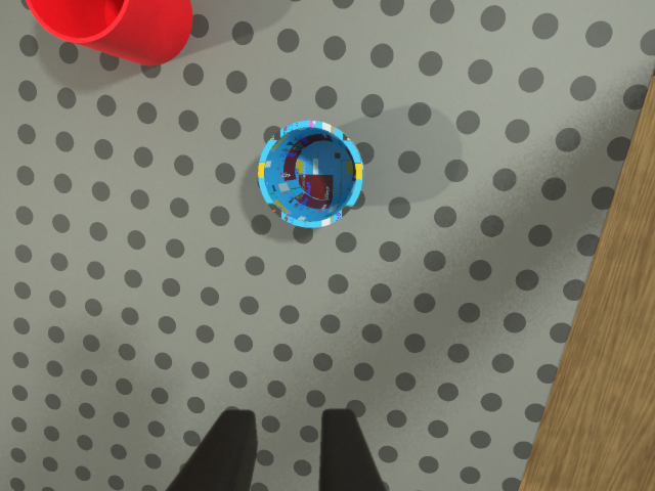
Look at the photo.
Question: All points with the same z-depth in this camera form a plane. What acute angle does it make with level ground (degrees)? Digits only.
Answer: 15

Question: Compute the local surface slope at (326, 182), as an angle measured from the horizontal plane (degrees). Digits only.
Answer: 0

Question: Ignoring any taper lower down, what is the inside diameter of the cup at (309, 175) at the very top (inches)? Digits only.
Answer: 2.7

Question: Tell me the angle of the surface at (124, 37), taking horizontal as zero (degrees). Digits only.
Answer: 90

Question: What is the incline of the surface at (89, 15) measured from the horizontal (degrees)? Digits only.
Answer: 90

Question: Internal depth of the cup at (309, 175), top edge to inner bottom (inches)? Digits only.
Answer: 2.7

